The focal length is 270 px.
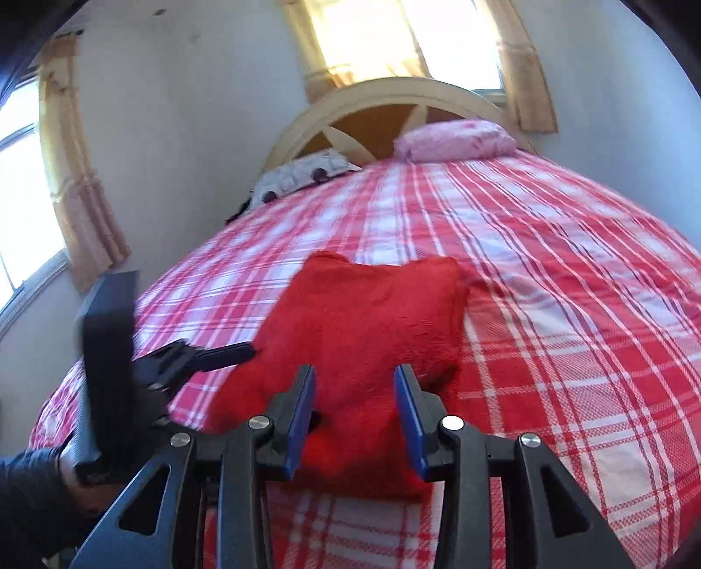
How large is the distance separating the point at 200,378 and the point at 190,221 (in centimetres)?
189.3

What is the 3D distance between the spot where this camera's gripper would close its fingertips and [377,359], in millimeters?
50

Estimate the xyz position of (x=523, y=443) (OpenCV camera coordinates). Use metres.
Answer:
(0.051, 0.043, 0.061)

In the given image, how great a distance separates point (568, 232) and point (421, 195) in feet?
1.303

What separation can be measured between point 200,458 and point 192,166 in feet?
7.679

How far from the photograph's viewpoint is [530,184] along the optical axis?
564 mm

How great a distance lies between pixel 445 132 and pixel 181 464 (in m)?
1.351

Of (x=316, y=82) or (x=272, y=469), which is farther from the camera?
(x=316, y=82)

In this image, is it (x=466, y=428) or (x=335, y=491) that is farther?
(x=335, y=491)

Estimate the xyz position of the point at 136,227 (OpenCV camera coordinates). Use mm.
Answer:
(-1367, -469, 1243)

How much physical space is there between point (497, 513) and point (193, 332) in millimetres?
445

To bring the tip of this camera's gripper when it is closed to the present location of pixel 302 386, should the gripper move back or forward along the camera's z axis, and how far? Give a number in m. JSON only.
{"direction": "back", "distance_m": 0.030}

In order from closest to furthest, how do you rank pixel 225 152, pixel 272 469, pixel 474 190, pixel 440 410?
pixel 272 469, pixel 440 410, pixel 474 190, pixel 225 152

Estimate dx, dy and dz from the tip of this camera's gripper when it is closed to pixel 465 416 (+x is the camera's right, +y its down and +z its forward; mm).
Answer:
(75, 42, 33)

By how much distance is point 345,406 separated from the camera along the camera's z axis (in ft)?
0.528

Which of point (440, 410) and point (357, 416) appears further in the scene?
point (357, 416)

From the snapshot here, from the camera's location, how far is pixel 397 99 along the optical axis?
1247 millimetres

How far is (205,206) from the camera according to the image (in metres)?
1.841

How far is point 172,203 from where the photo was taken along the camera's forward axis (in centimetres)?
151.8

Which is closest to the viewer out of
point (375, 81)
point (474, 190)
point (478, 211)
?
point (478, 211)

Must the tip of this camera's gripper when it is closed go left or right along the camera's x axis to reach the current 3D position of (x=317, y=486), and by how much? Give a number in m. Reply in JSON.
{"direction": "left", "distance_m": 0.023}

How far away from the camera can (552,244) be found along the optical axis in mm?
310

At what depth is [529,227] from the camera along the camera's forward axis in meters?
0.363

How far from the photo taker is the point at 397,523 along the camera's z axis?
0.112 meters

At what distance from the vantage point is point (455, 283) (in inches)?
9.37

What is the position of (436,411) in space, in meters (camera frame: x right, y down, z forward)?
(0.028, 0.037, 0.084)

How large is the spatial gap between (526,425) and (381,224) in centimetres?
46.4
